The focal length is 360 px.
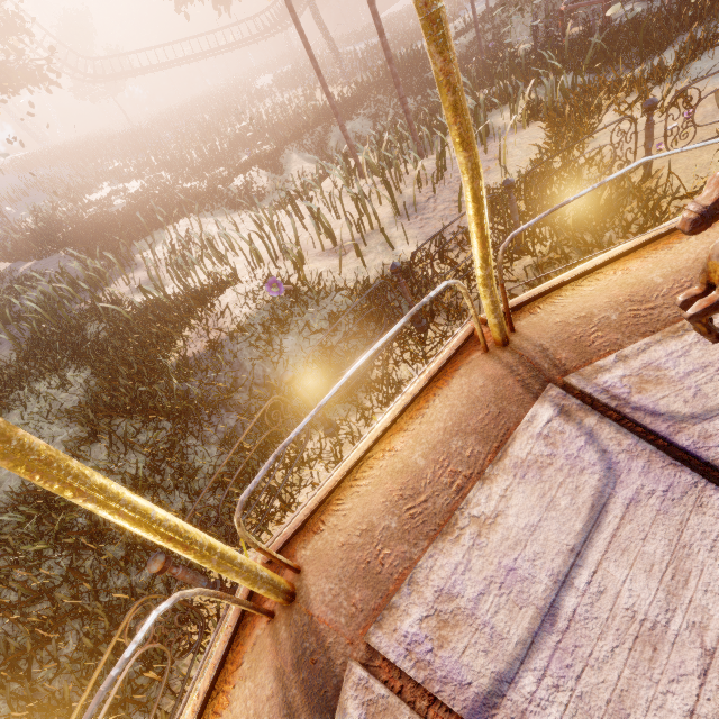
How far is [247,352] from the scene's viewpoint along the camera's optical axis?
20.6 ft

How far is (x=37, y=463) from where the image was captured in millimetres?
1001

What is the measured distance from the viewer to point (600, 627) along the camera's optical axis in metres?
1.32

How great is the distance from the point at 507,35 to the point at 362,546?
2525cm

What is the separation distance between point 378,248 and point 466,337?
16.8 ft

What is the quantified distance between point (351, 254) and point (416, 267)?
5.08ft

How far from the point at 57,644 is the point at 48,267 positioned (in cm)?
1724

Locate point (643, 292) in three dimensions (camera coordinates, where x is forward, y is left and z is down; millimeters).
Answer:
(2145, -1692, -399)

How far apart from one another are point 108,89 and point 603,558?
206 ft

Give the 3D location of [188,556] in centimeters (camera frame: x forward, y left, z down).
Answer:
(138, 66, 76)

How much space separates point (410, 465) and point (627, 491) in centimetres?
99

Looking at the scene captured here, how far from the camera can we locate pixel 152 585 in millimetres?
4152

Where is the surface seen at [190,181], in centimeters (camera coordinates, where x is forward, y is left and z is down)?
(2017, 949, -999)

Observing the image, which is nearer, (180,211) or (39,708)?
(39,708)

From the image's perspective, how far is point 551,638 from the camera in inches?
53.4

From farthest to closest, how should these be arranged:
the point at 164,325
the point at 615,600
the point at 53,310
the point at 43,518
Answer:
the point at 53,310
the point at 164,325
the point at 43,518
the point at 615,600

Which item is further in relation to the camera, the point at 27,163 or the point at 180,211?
the point at 27,163

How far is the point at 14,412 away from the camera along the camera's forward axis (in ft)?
24.2

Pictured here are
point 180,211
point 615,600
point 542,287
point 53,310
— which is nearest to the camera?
point 615,600

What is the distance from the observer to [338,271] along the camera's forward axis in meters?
7.03

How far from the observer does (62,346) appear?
347 inches

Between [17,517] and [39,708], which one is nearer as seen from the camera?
[39,708]

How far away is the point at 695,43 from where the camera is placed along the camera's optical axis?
7098mm
